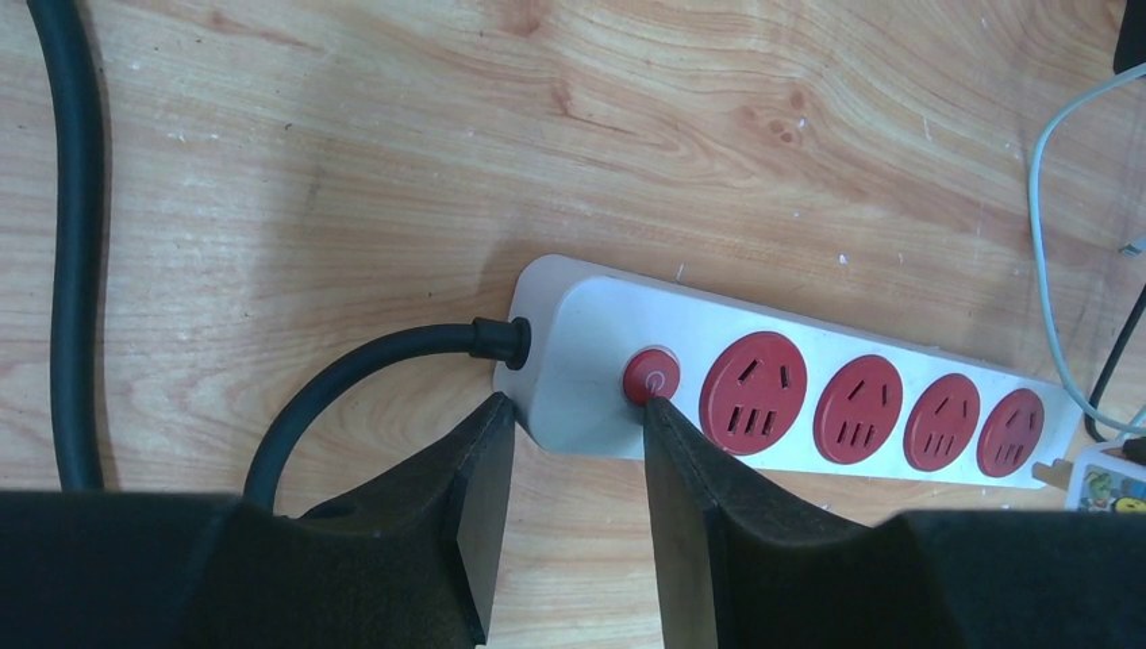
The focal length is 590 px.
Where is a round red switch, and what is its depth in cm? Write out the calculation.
Position in the image: (650, 379)
Endpoints: (622, 382), (679, 368)
Apparent size = sqrt((679 - 622)^2 + (382 - 368)^2) = 59 px
True size ≈ 1.6 cm
Distance from the camera = focal length * true size / apparent size = 590 * 1.6 / 59 = 16.0 cm
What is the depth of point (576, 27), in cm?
14.7
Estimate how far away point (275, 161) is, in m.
0.129
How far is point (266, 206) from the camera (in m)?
0.130
